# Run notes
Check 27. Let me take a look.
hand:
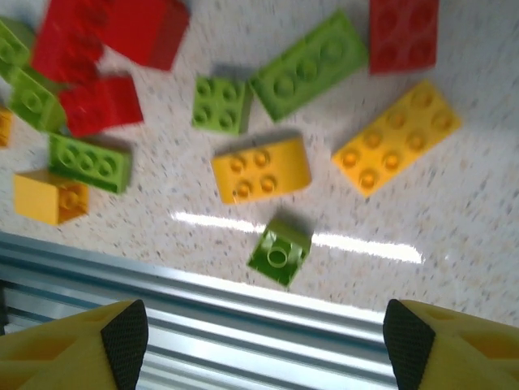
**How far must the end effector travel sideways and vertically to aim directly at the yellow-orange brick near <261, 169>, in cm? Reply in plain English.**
Approximately 0.1 cm left and 0.2 cm up.

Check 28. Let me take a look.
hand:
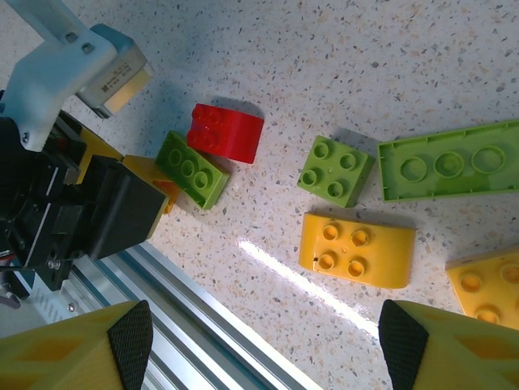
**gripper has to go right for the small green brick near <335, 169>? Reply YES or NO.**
YES.

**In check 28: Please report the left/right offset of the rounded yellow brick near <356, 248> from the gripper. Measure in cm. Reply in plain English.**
Close to 4.9 cm right.

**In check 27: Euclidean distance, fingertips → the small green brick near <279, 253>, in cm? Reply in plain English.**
About 11.4 cm from the small green brick near <279, 253>.

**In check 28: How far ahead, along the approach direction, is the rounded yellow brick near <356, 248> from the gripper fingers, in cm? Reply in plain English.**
Approx. 7.0 cm.

